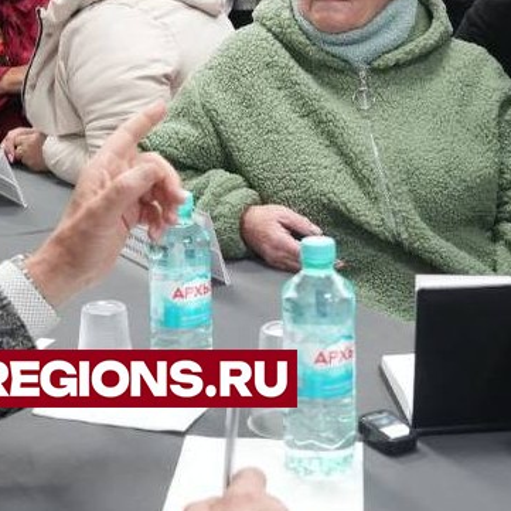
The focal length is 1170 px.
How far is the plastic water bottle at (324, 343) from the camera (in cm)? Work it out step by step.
Opposite edges: (316, 236), (319, 481)
Real size ≈ 25.2 cm
Size in the image = √((319 − 316)² + (481 − 236)²) = 245 px
Distance = focal length × real size / size in the image = 1170 × 25.2 / 245 = 120.3 cm
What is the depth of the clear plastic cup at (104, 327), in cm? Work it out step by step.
Opposite edges: (78, 328), (130, 328)
Real size ≈ 6.3 cm
Size in the image = 130 − 78 = 52 px
Distance = focal length × real size / size in the image = 1170 × 6.3 / 52 = 141.8 cm
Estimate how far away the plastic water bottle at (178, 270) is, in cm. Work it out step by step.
Opposite edges: (187, 192), (186, 349)
Real size ≈ 19.7 cm
Size in the image = √((187 − 186)² + (349 − 192)²) = 157 px
Distance = focal length × real size / size in the image = 1170 × 19.7 / 157 = 146.8 cm
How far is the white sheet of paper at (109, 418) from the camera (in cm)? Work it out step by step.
Opposite edges: (33, 414), (203, 414)
Real size ≈ 19.0 cm
Size in the image = 203 − 33 = 170 px
Distance = focal length × real size / size in the image = 1170 × 19.0 / 170 = 130.8 cm
